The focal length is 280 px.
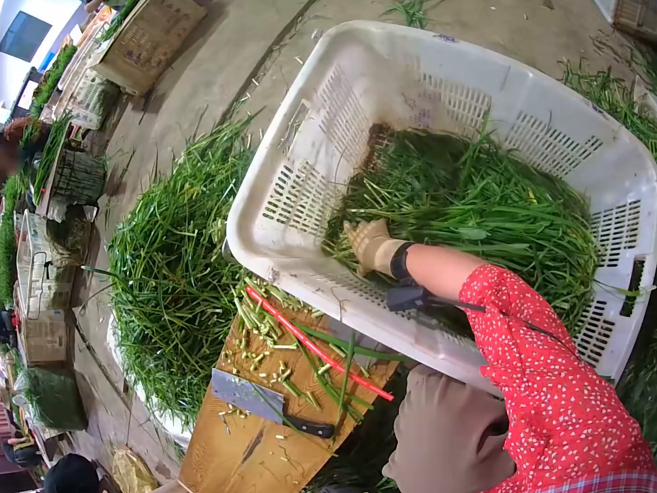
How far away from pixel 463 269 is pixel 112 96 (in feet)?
7.137

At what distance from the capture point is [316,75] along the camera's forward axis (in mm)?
410

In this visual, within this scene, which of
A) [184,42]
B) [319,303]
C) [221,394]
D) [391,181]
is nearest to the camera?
[319,303]

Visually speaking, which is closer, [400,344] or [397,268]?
[400,344]

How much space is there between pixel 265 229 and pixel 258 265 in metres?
0.102

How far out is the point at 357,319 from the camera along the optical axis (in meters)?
0.336

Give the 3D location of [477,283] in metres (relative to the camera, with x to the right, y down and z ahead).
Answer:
(0.174, 0.042, 0.291)

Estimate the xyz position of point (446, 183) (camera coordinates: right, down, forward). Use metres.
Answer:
(0.262, -0.141, 0.570)

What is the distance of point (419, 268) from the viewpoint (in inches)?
15.52

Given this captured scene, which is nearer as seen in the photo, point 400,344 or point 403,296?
point 400,344

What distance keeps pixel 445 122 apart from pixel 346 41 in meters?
0.308

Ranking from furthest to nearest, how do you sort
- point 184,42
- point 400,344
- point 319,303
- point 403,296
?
point 184,42, point 403,296, point 319,303, point 400,344

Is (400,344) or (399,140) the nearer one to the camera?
(400,344)

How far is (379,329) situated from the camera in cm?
32.8

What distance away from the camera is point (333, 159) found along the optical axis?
1.974 ft

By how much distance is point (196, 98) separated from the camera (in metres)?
1.016

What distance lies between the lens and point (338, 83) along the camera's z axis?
0.480 m

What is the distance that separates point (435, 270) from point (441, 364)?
5.33 inches

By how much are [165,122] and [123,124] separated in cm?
48.9

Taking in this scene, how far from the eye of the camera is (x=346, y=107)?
552 millimetres

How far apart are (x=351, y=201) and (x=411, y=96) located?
0.308 meters

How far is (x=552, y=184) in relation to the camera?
464 millimetres

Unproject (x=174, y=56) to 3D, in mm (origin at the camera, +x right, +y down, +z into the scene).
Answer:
(-892, -1130, 1177)
